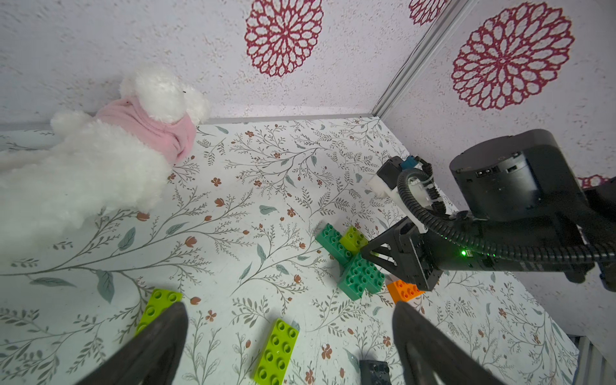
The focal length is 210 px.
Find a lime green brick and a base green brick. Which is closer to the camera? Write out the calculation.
Lime green brick: at (274, 361), depth ≈ 25.0 cm
Base green brick: at (330, 237), depth ≈ 38.0 cm
Compare the depths: 25.0 < 38.0
Answer: lime green brick
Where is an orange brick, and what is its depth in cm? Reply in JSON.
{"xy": [403, 292], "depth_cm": 36.3}
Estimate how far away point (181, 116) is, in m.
0.275
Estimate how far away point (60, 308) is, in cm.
22.5
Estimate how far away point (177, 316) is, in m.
0.086
